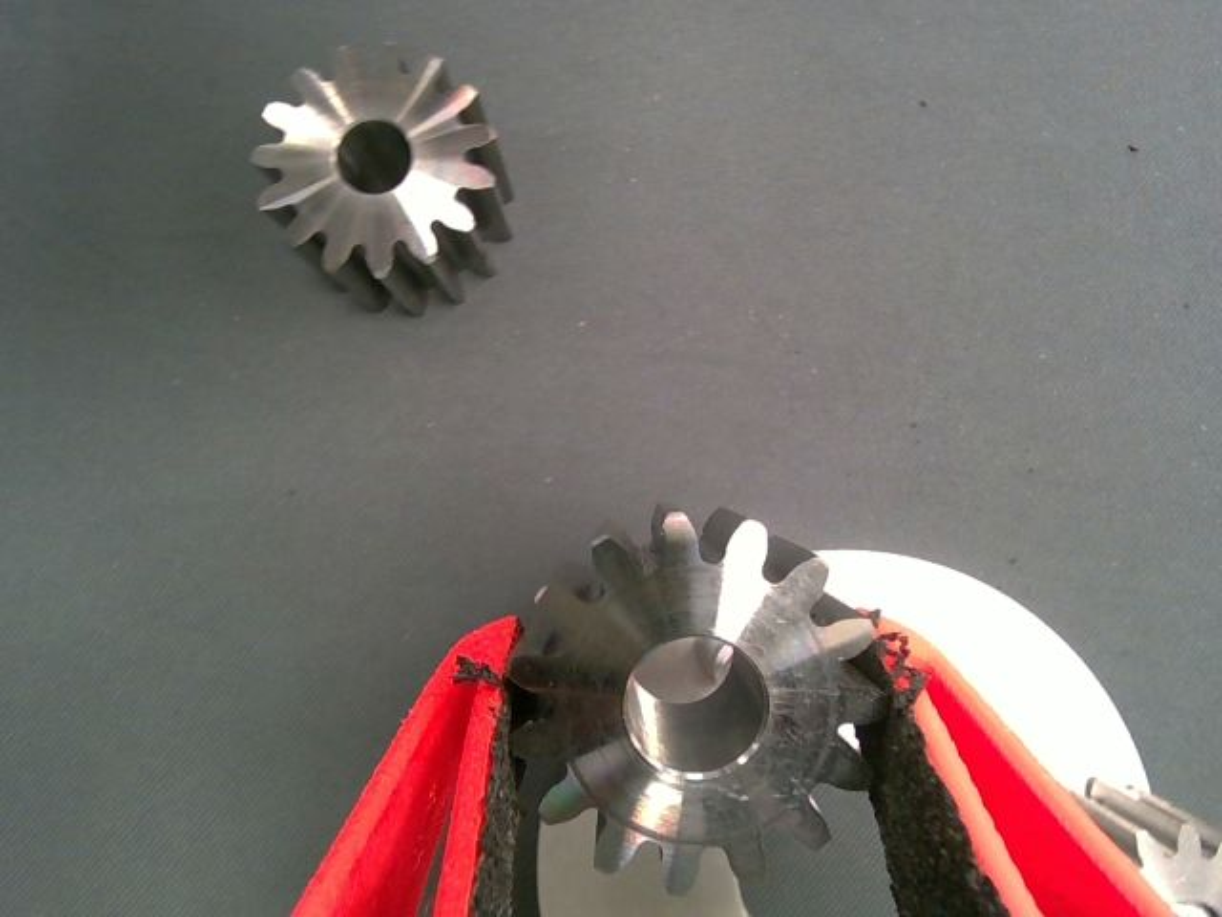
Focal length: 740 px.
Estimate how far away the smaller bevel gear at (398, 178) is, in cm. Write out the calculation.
Actual size ≈ 4.7 cm
Edge pixels: (302, 97), (484, 251)
Size in the image = √((484 − 302)² + (251 − 97)²) = 238 px
Depth = focal length × actual size / size in the image = 740 × 4.7 / 238 = 14.6 cm
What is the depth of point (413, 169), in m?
0.15
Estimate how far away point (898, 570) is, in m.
0.16
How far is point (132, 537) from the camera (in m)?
0.17
